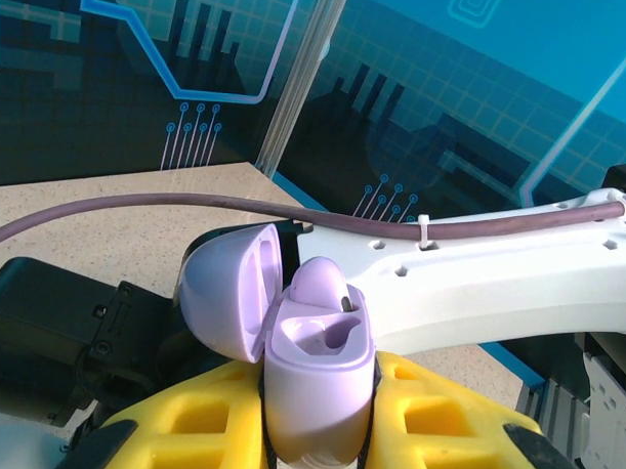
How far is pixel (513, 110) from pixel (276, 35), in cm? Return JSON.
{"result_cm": 45.1}
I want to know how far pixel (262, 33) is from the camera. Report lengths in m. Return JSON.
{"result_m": 0.730}
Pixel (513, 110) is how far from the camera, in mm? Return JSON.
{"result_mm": 655}
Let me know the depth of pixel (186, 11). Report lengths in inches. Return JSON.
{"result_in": 23.5}
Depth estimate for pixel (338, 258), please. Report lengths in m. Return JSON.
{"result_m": 0.176}
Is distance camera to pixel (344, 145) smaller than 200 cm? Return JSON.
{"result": true}
